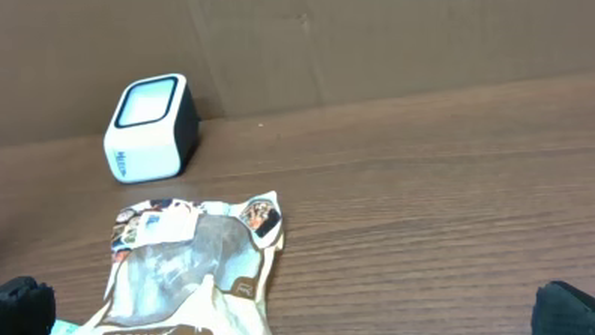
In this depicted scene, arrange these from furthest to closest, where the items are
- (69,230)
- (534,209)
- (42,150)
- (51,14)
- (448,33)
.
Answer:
(42,150) > (51,14) > (448,33) > (69,230) > (534,209)

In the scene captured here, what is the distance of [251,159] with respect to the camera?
1.862ft

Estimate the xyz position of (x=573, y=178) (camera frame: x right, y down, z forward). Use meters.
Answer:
(0.227, 0.008, 0.399)

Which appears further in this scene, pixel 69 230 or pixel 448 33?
pixel 448 33

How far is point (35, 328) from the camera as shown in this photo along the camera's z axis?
0.302ft

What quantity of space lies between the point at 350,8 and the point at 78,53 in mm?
412

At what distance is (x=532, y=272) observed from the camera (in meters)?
0.329

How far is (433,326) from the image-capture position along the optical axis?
0.312 meters

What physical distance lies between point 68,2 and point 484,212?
1.991ft

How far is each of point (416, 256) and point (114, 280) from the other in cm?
23.1

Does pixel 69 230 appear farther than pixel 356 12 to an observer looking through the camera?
No

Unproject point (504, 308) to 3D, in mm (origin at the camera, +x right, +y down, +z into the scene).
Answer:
(129, 88, 310)

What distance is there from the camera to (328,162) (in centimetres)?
51.9

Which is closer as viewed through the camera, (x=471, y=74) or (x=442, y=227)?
(x=442, y=227)

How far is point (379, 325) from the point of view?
1.061 feet

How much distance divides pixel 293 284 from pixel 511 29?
1.283 feet

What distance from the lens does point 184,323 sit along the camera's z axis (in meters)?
0.309

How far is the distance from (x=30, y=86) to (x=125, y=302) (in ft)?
1.818

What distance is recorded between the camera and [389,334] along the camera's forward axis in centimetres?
31.5

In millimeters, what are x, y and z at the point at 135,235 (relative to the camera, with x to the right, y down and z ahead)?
(-133, 55, 410)

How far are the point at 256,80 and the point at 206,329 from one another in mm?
419

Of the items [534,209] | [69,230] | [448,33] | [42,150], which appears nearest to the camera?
[534,209]

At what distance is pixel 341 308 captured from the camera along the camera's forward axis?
342 mm
